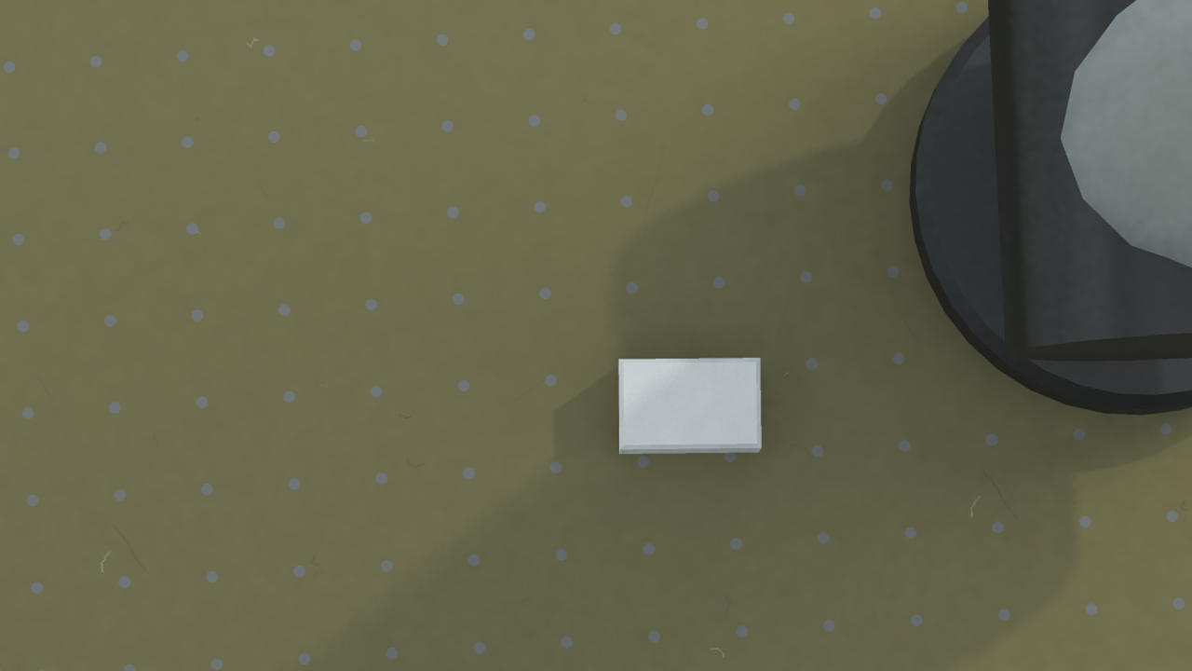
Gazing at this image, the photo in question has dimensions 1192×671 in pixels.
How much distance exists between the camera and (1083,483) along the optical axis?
139.2cm

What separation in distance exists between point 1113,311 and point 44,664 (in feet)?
1.161

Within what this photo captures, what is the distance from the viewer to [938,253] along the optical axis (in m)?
1.364

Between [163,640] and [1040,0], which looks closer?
[1040,0]

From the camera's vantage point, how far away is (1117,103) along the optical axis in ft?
3.820

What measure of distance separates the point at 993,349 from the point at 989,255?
27mm

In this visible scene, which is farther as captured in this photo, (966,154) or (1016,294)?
(966,154)

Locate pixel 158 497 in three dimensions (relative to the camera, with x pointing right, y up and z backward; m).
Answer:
(-0.130, -0.048, -1.392)

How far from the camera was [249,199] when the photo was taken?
1.399 meters

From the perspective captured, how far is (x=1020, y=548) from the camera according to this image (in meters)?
1.391

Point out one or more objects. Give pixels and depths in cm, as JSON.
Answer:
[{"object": "block", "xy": [689, 405], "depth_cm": 136.7}]

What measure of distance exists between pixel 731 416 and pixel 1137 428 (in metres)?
0.124

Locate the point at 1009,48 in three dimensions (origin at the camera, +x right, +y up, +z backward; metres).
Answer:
(0.111, 0.077, -1.262)

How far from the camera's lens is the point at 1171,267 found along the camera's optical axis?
122.4 centimetres

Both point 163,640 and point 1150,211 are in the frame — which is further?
point 163,640

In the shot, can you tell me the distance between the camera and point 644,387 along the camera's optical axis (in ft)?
4.487

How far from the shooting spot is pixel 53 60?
140.2cm

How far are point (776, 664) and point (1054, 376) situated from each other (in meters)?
0.120
